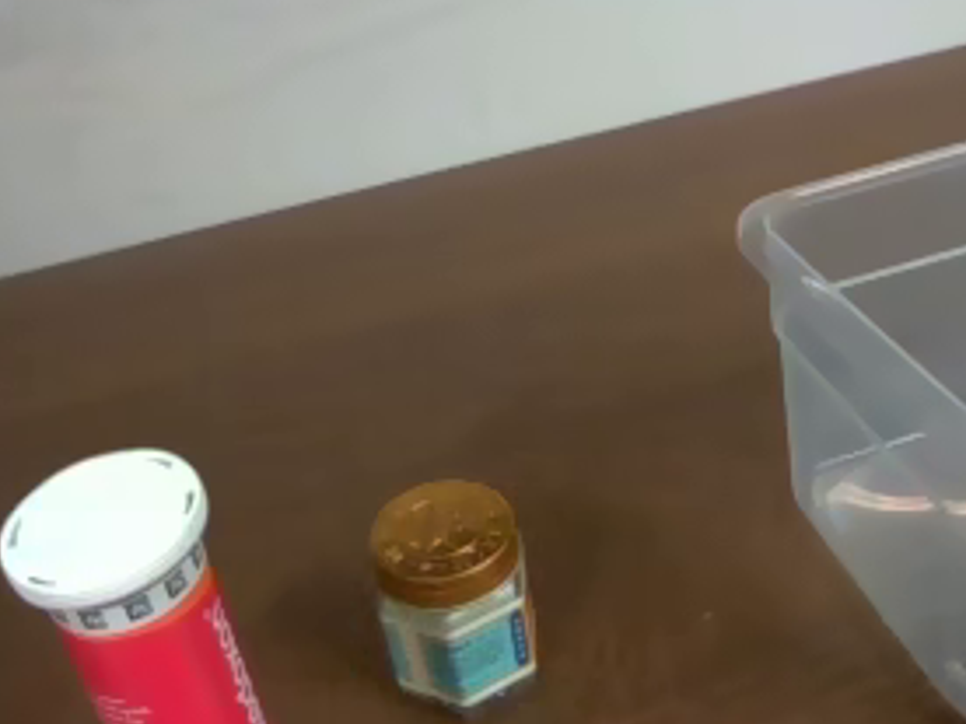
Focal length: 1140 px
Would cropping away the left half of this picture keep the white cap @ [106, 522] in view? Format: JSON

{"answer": "no"}

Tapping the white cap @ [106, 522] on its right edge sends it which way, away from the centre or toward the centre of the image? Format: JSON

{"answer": "away from the centre"}

